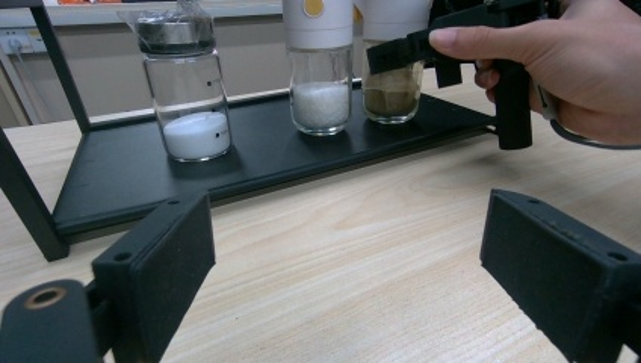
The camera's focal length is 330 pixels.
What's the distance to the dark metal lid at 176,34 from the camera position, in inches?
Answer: Roughly 9 in.
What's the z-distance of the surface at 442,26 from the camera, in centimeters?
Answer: Roughly 24 cm.
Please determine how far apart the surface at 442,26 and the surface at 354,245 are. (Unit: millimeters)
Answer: Roughly 171 mm.
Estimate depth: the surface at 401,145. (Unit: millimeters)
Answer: Roughly 286 mm.
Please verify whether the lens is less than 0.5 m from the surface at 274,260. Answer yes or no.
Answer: Yes.
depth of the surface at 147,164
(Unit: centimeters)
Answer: Roughly 27 cm.
